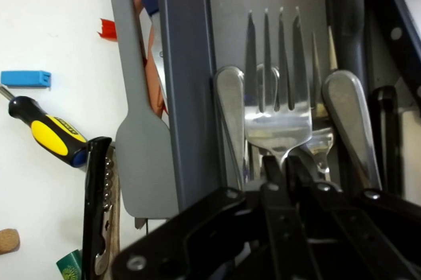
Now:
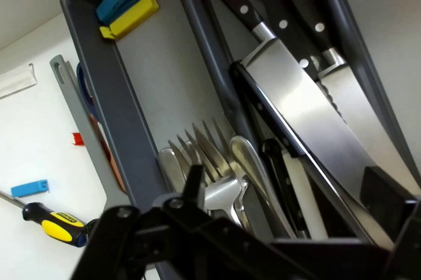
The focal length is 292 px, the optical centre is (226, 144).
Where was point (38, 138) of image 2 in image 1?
[54, 16]
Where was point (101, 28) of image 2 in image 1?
out of view
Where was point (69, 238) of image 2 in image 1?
[64, 152]
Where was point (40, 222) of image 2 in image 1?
[29, 123]
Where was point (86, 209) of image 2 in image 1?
[93, 122]
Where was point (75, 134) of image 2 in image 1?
[105, 22]
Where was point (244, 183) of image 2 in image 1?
[328, 139]
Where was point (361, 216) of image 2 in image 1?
out of view
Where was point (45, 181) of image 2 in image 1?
[49, 74]
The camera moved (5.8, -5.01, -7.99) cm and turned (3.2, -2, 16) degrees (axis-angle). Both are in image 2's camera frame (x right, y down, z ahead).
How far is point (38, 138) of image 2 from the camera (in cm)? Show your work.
Match in image 1: (54, 16)
Lens distortion: small
With the camera's turn undone = (54, 16) rotated by (-3.2, 2, -16) degrees = (45, 86)
Parallax in y = 86 - 138 = -52 px
Pixels from centre = 86 - 144 = -58 px
Depth = (focal length * move down - pixels from centre * move ahead) / parallax = (292 * (-5.01) - (-58) * (-7.99)) / (-52) = (-1462.92 - 463.42) / (-52) = -1926.34 / (-52) = 37.0 cm
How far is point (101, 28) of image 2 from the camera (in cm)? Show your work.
Match in image 1: out of view, so can't triangulate
Estimated depth: about 29.6 cm
